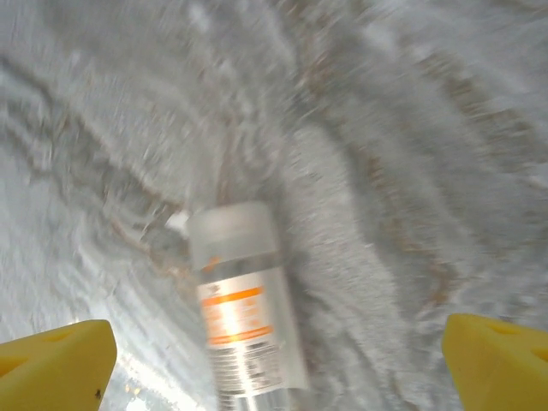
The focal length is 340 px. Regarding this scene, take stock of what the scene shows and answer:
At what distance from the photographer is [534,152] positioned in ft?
0.81

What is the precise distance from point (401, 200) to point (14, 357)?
237 mm

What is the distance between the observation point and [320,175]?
258 millimetres

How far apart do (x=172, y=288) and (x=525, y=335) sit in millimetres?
226

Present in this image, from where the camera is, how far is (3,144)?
0.930ft

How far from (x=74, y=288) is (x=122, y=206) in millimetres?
73

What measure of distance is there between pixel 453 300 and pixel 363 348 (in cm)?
7.2

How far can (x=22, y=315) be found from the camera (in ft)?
0.85

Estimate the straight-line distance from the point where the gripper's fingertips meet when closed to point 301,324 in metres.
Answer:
0.16

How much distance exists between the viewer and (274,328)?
18.6 centimetres

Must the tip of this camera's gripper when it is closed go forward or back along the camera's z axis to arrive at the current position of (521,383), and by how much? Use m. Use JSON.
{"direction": "back", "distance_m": 0.028}

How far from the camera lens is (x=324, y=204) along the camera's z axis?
0.25 meters

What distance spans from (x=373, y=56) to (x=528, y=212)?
0.17 m

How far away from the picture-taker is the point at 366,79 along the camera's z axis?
267 mm

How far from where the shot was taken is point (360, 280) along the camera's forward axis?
0.24 meters

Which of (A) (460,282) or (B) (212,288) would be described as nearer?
(B) (212,288)

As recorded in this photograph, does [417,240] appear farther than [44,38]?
No

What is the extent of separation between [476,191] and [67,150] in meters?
0.33

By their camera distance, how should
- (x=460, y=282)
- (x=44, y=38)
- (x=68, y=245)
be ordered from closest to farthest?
(x=460, y=282) → (x=68, y=245) → (x=44, y=38)

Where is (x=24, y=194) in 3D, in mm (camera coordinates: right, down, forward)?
(-208, -9, 275)

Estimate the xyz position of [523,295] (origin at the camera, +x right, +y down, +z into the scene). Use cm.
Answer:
(17.5, 6.3, 23.3)

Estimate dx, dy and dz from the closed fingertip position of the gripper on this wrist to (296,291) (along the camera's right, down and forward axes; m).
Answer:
(0.015, 0.028, 0.153)

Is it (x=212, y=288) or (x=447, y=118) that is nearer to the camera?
(x=212, y=288)

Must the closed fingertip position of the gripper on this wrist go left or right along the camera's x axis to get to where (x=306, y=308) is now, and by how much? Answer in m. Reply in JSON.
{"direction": "right", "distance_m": 0.021}

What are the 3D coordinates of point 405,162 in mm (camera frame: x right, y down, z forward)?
(99, -33, 254)

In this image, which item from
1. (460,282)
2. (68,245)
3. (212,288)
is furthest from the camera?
(68,245)

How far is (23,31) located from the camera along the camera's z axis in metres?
0.30
